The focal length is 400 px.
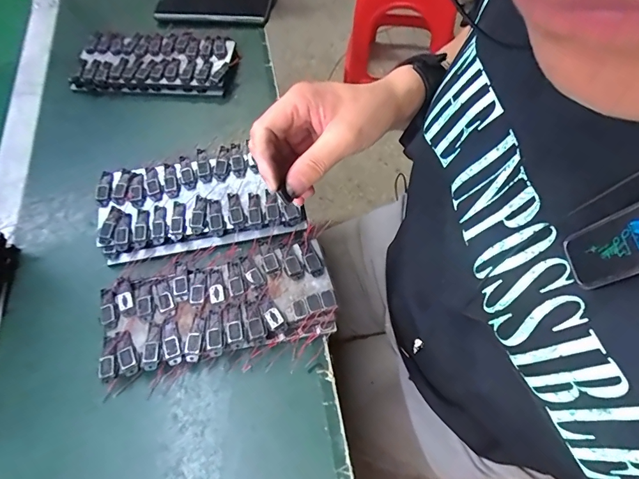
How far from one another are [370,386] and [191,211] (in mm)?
285

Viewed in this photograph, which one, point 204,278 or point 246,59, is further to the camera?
point 246,59

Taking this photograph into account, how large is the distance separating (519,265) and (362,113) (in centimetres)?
15.1

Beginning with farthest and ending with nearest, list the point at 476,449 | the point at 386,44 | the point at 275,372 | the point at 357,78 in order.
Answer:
the point at 386,44 → the point at 357,78 → the point at 476,449 → the point at 275,372

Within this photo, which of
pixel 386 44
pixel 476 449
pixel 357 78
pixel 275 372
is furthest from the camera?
pixel 386 44

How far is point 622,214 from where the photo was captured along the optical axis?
170mm

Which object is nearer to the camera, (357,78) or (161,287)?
(161,287)

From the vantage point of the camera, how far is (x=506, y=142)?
241 millimetres

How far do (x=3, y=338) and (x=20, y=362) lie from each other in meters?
0.028

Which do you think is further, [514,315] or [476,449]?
[476,449]

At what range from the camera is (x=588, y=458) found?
0.699 ft

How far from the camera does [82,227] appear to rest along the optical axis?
44.4 centimetres

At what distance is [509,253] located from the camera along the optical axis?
236 mm

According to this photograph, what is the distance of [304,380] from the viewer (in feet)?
1.109

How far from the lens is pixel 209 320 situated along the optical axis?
1.124 ft

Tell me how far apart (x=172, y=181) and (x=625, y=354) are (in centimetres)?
38.2

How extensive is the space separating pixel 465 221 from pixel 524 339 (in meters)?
0.086

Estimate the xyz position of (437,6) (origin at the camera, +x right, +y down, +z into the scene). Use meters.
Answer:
(0.336, -0.667, 1.139)

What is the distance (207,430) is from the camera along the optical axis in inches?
12.76

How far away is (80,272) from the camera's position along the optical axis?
434 millimetres

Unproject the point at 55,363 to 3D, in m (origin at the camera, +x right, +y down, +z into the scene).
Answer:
(-0.261, 0.123, 0.395)

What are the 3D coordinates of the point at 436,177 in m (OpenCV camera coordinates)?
(0.087, -0.047, 0.299)

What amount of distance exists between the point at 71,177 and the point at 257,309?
31.6 cm
